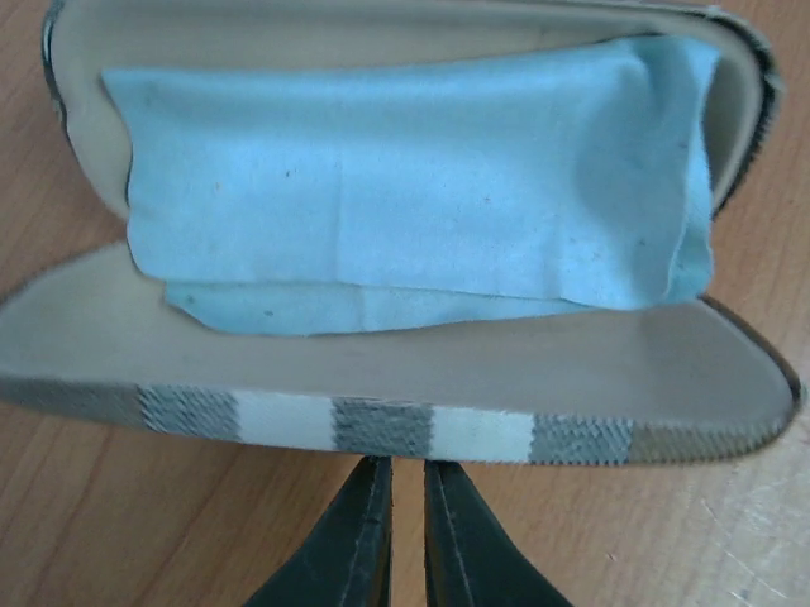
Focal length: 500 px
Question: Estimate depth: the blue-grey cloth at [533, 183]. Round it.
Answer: 11 cm.

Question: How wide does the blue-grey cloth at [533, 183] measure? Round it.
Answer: 6 cm.

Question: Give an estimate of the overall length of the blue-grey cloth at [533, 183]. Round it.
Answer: 13 cm.

